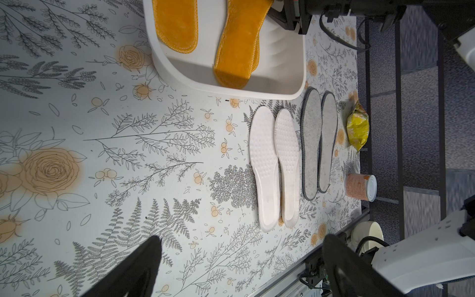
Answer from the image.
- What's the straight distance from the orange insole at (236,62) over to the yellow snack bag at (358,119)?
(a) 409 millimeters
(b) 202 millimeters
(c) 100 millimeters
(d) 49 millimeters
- (a)
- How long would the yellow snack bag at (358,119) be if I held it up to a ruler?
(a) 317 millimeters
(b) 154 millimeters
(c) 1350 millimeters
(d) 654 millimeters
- (b)
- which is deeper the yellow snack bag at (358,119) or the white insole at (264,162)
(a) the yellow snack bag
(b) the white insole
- (a)
